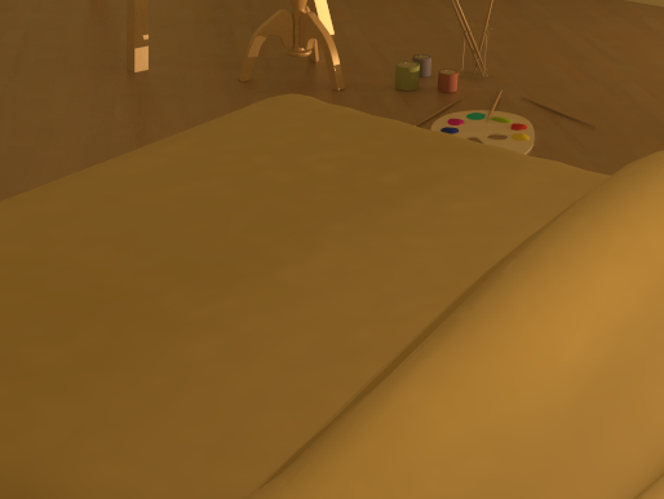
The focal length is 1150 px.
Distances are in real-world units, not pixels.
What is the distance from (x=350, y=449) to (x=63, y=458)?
28 centimetres

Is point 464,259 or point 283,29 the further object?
point 283,29

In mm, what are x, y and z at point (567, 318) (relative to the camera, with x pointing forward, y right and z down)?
(1288, 268, 79)

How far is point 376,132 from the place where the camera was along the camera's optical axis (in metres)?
1.93

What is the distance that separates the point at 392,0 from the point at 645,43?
3.43ft

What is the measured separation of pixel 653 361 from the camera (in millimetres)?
1281

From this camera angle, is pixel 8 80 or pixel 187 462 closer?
pixel 187 462

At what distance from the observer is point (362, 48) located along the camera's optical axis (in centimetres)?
391

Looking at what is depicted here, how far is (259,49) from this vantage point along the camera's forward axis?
11.6ft

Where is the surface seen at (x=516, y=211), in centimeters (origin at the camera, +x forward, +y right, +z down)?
(165, 27, -6)

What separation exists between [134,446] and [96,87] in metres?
2.51

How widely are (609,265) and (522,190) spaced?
13.4 inches

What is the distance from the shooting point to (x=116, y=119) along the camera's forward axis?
10.6 feet

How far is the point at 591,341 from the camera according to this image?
1.29m

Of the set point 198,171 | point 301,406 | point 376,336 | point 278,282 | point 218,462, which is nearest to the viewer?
point 218,462

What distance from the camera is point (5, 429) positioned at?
3.79 ft

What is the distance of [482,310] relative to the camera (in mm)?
1240

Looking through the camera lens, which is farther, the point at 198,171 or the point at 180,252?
the point at 198,171

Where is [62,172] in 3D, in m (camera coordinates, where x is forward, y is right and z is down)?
(2.88, -0.66, -0.19)

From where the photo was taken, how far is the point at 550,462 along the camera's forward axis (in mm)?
1113

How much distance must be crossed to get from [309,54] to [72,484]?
2.63m

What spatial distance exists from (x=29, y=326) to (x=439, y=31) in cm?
301

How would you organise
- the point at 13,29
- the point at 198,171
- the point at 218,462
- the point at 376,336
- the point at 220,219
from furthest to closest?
the point at 13,29
the point at 198,171
the point at 220,219
the point at 376,336
the point at 218,462
